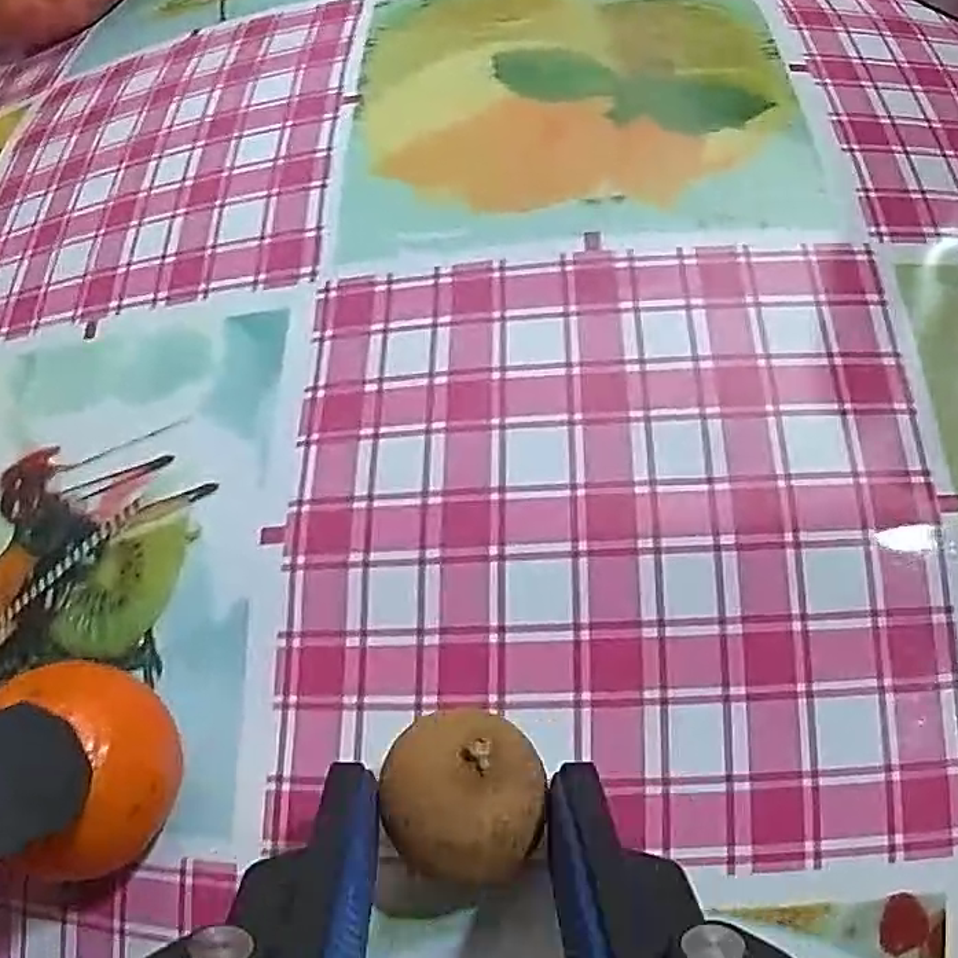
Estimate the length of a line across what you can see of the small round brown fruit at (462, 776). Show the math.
Physical size: about 2.5 cm
Opposite edges: (462, 709), (462, 883)
Size in pixels = 883 - 709 = 174 px
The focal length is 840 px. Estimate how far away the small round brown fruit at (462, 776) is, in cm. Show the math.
Depth = focal length * physical size / size in pixels = 840 * 2.5 / 174 = 12.1 cm
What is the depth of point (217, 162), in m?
0.200
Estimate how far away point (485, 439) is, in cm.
15.7
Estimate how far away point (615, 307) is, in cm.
16.1
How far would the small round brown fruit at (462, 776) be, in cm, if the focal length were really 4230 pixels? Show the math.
Depth = focal length * physical size / size in pixels = 4230 * 2.5 / 174 = 60.8 cm
